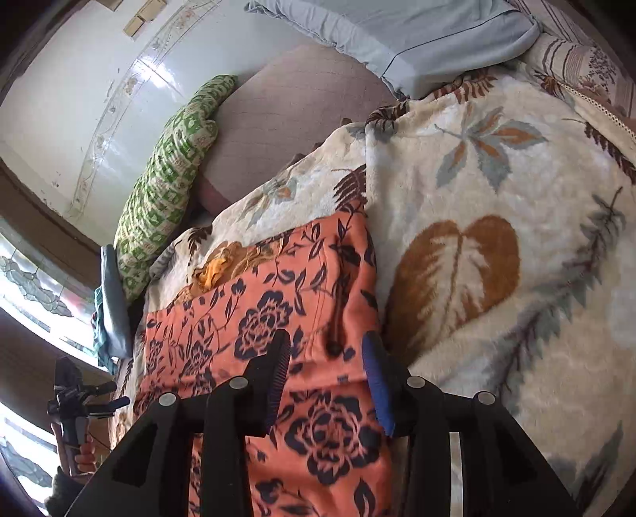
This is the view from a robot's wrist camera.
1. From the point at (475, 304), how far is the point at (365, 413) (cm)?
They're about 11.0 centimetres apart.
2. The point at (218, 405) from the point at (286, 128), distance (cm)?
Roughly 48.6 centimetres in a straight line.
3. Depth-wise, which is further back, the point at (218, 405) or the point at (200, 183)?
The point at (200, 183) sits farther back.
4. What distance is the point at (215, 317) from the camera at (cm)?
That's 29.4 centimetres.
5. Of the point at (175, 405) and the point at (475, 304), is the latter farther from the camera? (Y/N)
Y
